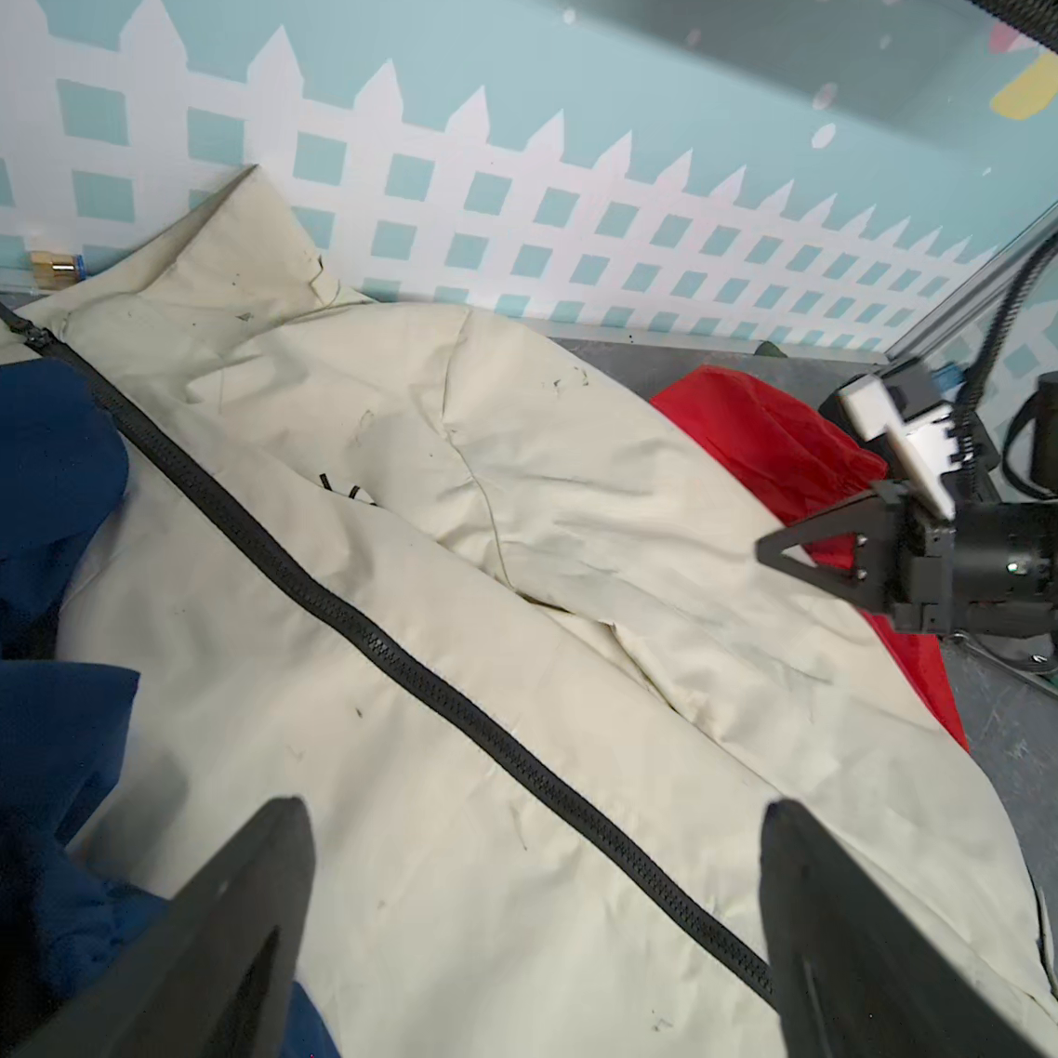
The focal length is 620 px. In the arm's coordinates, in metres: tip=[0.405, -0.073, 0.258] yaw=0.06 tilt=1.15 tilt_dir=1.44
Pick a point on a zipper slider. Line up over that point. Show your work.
Zipper slider: pixel (37, 336)
Going straight down, the gripper lands at: (333, 923)
Error right in the image ≈ -0.199 m
Error up in the image ≈ 0.248 m
Image right, in the arm's axes = (cos(yaw), sin(yaw)) = (cos(0.06), sin(0.06)) = (0.998, 0.060)
Image up, in the arm's axes = (-sin(yaw), cos(yaw)) = (-0.060, 0.998)
Move = error right × image right + error up × image up = -0.199 × (0.998, 0.060) + 0.248 × (-0.060, 0.998) = (-0.213, 0.236) m
Target = tip + move = (0.405, -0.073) + (-0.213, 0.236) = (0.192, 0.163) m
Length of the move = √((-0.213)² + 0.236²) = 0.318 m
Lined up already (within 0.02 m)? 0.318 ≥ 0.02, so no
